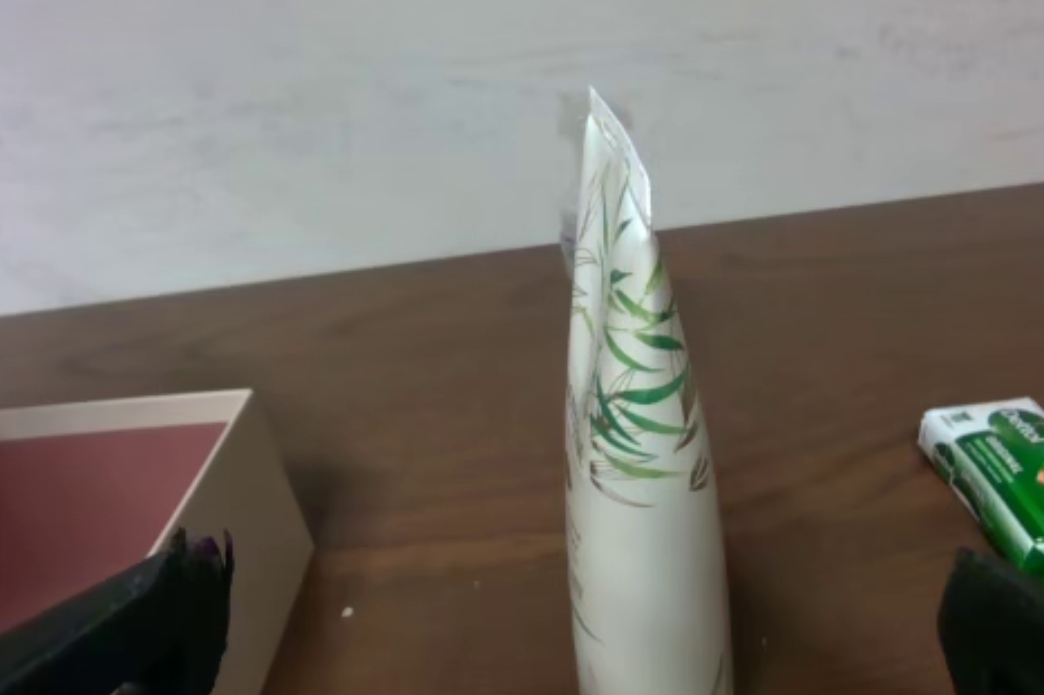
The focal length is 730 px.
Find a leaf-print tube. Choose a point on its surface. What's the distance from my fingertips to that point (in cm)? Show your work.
Where the fingertips would meet: pixel (579, 603), depth ~ 9.5 cm
Leaf-print tube: pixel (644, 528), depth ~ 17.6 cm
Forward = object depth - fingertip depth = 17.6 - 9.5 = 8.1 cm
Right of the fingertips ~ 1.6 cm
Down from the fingertips ~ 1.2 cm
Total distance = sqrt(forward**2 + right**2 + down**2) = sqrt(8.1**2 + 1.6**2 + 1.2**2) = 8.3 cm
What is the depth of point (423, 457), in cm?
38.8
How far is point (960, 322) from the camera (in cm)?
44.9
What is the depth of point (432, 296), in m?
0.551
